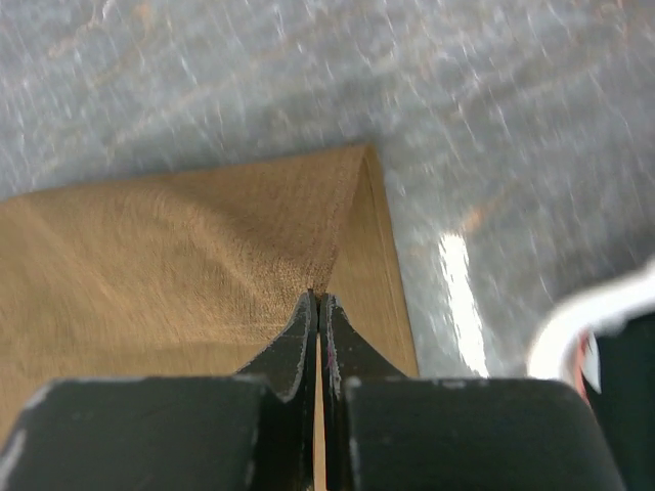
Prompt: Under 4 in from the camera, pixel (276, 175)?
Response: no

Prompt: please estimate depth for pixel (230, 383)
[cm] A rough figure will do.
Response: about 3 cm

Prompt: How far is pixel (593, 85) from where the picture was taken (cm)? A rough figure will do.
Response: about 25 cm

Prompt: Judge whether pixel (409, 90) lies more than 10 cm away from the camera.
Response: yes

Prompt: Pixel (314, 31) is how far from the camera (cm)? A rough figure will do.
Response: about 28 cm

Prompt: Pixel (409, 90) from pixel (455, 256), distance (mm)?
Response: about 119 mm

